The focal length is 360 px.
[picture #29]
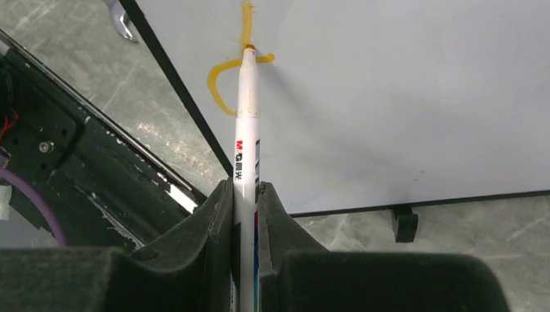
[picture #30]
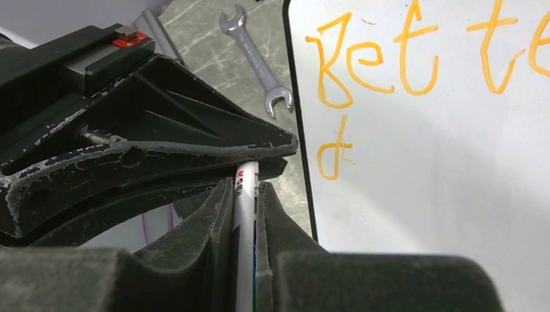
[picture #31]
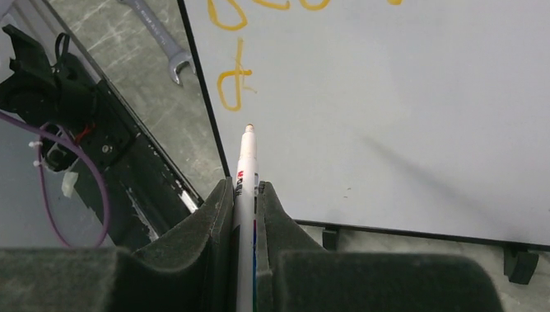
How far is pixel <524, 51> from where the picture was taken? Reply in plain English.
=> The camera sees pixel <524, 51> at a depth of 218 mm.
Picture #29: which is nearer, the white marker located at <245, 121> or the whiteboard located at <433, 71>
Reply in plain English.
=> Of the white marker located at <245, 121> and the whiteboard located at <433, 71>, the camera is closer to the white marker.
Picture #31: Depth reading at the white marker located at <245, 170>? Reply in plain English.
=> Looking through the camera, the white marker located at <245, 170> is about 148 mm away.
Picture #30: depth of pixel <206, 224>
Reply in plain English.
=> The distance from the camera to pixel <206, 224> comes out to 96 mm.
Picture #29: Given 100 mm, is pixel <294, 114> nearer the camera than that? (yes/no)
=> no
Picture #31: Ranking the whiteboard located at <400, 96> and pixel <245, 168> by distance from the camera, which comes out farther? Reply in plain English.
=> Out of the whiteboard located at <400, 96> and pixel <245, 168>, the one further from the camera is the whiteboard located at <400, 96>.
